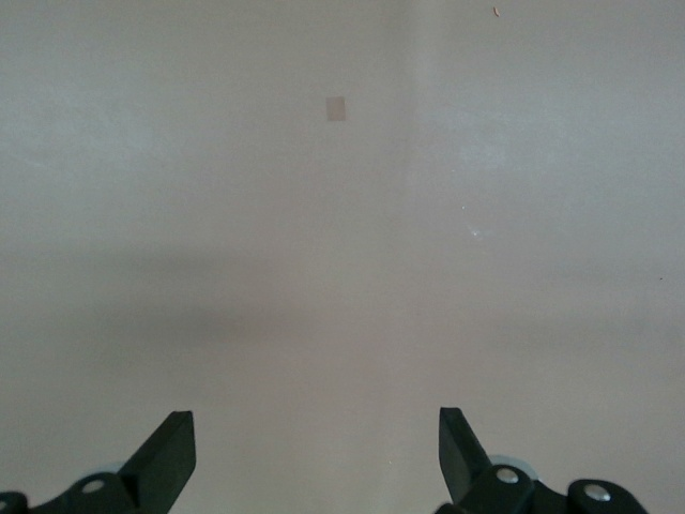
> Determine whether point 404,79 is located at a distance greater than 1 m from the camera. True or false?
false
